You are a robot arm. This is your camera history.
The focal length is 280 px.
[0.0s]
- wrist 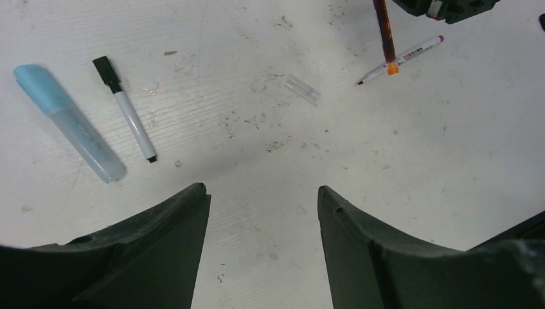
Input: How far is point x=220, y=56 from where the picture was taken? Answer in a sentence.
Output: The camera is 286 millimetres from point x=220, y=56.
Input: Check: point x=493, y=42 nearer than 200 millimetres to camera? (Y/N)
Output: N
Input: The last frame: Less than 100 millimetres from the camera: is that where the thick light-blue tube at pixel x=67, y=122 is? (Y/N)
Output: N
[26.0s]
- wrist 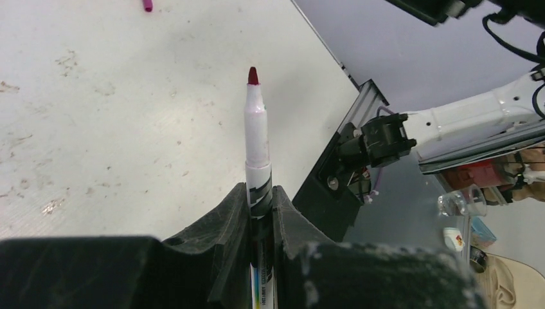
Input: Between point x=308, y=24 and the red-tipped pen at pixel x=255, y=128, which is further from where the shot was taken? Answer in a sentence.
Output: It would be point x=308, y=24.
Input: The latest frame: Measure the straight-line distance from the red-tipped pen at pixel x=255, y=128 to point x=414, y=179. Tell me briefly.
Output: Around 783 millimetres, point to point.
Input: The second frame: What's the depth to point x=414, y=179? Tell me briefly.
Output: Looks like 762 millimetres.
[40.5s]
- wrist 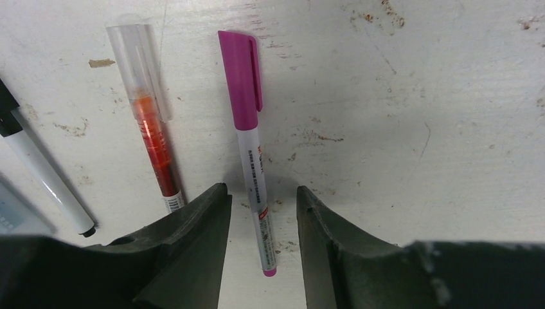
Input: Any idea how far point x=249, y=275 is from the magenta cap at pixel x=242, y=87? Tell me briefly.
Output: About 131 millimetres, straight-line.
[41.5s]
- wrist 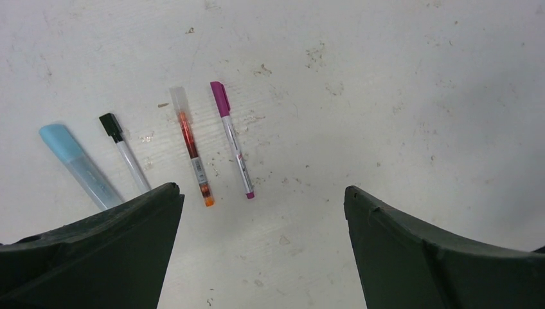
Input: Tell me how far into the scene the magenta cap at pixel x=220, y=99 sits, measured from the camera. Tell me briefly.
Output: 320 millimetres.
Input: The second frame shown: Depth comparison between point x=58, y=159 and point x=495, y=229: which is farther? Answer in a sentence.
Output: That would be point x=495, y=229.
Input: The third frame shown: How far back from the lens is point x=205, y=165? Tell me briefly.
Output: 149 millimetres, roughly.
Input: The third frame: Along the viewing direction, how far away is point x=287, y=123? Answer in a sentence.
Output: I'd say 135 millimetres.
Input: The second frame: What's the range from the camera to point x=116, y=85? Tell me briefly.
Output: Depth: 359 millimetres.
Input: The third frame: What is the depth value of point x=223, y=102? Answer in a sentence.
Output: The camera is 132 millimetres from point x=223, y=102.
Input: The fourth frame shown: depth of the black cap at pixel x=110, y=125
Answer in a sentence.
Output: I'd say 303 millimetres.
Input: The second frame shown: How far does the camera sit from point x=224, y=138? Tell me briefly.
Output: Close to 435 millimetres.
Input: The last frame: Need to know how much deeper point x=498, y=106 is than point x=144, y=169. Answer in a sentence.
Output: I'd say 62 millimetres.
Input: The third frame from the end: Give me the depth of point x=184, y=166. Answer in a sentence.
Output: I'd estimate 381 millimetres.
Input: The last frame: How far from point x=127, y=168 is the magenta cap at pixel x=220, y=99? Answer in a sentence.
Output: It comes to 132 millimetres.
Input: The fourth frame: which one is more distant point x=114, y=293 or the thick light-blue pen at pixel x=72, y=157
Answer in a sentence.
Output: The thick light-blue pen at pixel x=72, y=157 is farther.
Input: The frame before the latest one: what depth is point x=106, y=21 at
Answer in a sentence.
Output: It's roughly 118 millimetres from the lens.
